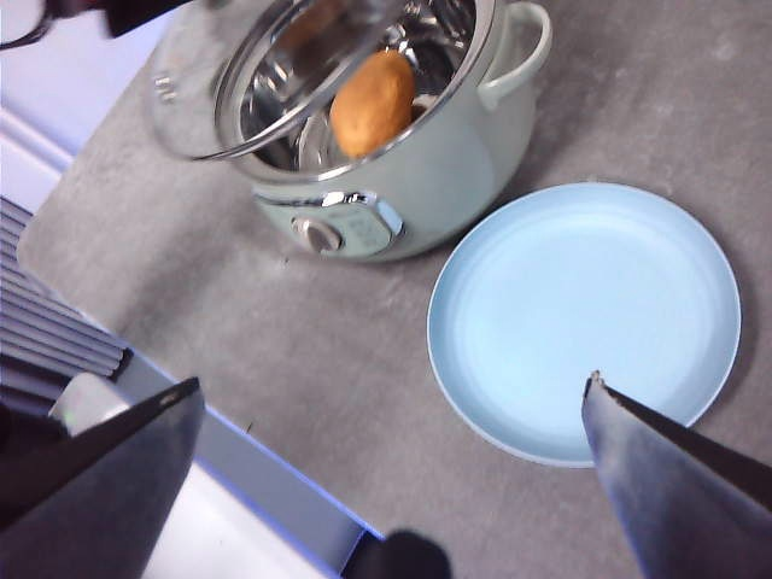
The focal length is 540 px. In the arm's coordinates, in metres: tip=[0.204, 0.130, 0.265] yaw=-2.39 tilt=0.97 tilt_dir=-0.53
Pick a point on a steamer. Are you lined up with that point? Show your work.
Steamer: pixel (458, 156)
Spot straight below the gripper: (549, 528)
Offset right in the image ≈ -0.017 m
Offset up in the image ≈ 0.224 m
Image right, in the arm's axes = (cos(yaw), sin(yaw)) = (cos(-2.39), sin(-2.39)) = (-0.731, -0.683)
Image up, in the arm's axes = (-sin(yaw), cos(yaw)) = (0.683, -0.731)
Move = offset right × image right + offset up × image up = -0.017 × (-0.731, -0.683) + 0.224 × (0.683, -0.731) = (0.165, -0.152) m
Target = tip + move = (0.204, 0.130) + (0.165, -0.152) = (0.369, -0.022) m
Length of the move = √(0.165² + (-0.152)²) = 0.224 m
Lined up (within 0.02 m)? 0.224 ≥ 0.02, so no
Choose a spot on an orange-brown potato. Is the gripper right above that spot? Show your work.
Orange-brown potato: pixel (372, 103)
Spot straight below the gripper: (549, 528)
Offset right in the image ≈ -0.082 m
Offset up in the image ≈ 0.297 m
Image right, in the arm's axes = (cos(yaw), sin(yaw)) = (cos(-2.39), sin(-2.39)) = (-0.731, -0.683)
Image up, in the arm's axes = (-sin(yaw), cos(yaw)) = (0.683, -0.731)
Move = offset right × image right + offset up × image up = -0.082 × (-0.731, -0.683) + 0.297 × (0.683, -0.731) = (0.263, -0.161) m
Target = tip + move = (0.204, 0.130) + (0.263, -0.161) = (0.467, -0.031) m
Length of the move = √(0.263² + (-0.161)²) = 0.308 m
Lined up (within 0.02 m)? 0.308 ≥ 0.02, so no
